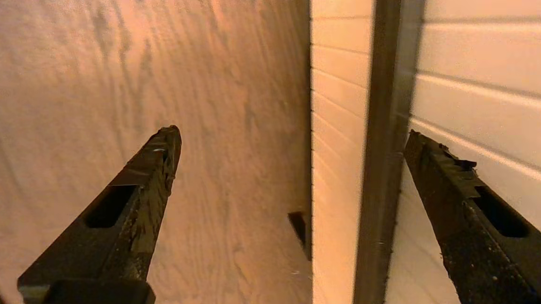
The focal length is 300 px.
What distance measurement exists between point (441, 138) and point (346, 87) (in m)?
0.10

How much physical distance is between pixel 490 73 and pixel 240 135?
0.34 m

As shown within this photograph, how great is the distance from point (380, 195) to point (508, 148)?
76 millimetres

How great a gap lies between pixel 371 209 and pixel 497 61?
0.11m

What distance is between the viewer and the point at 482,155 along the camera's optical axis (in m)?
0.12

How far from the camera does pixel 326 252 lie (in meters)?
0.33

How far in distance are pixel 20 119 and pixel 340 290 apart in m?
0.41

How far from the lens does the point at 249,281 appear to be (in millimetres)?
532

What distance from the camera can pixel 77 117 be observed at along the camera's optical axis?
0.37 meters

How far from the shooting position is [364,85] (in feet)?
0.65

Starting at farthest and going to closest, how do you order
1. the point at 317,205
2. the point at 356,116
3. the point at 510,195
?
the point at 317,205 → the point at 356,116 → the point at 510,195

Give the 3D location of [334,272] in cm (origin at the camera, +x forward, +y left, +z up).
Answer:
(31.5, -6.7, -12.6)

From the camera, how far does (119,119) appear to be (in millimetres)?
382

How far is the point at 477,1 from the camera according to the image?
0.11m

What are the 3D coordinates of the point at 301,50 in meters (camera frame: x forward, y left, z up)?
(0.411, -0.042, 0.138)

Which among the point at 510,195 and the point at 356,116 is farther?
the point at 356,116

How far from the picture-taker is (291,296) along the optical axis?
57.2 cm

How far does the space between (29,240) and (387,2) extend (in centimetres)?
51.0

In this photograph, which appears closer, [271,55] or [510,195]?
[510,195]

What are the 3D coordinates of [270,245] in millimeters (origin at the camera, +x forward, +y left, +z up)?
(515, 1, -159)

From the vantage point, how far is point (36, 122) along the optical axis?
358 mm

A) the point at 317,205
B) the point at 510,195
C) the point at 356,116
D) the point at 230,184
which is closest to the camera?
the point at 510,195

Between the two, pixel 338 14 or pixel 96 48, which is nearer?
pixel 338 14
